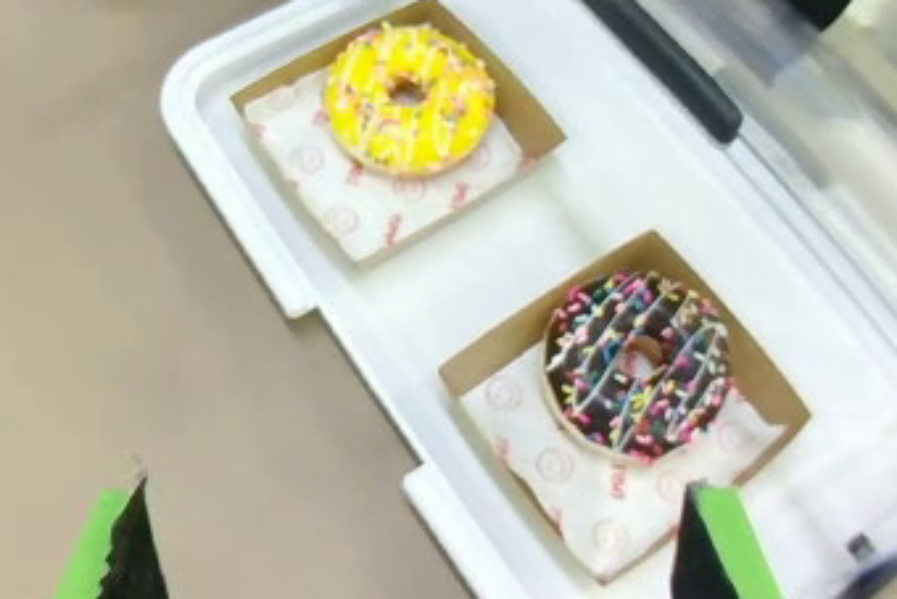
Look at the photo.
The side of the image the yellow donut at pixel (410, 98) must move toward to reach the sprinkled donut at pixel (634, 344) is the right.
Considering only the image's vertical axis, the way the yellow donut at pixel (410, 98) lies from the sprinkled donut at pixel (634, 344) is up.
